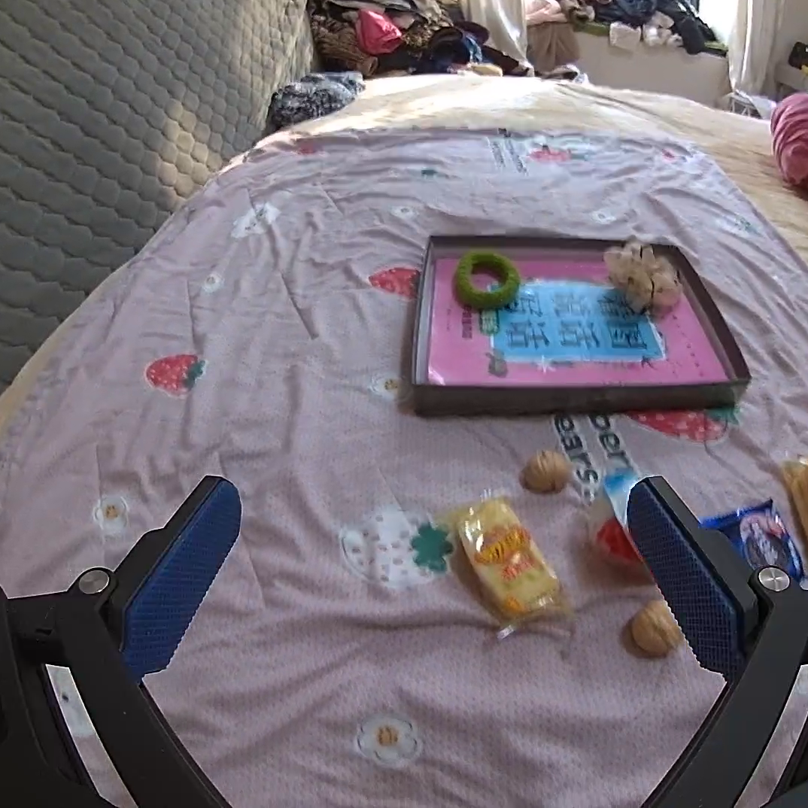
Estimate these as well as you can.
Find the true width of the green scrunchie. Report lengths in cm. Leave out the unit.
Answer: 6.9
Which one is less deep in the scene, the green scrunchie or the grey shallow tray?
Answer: grey shallow tray
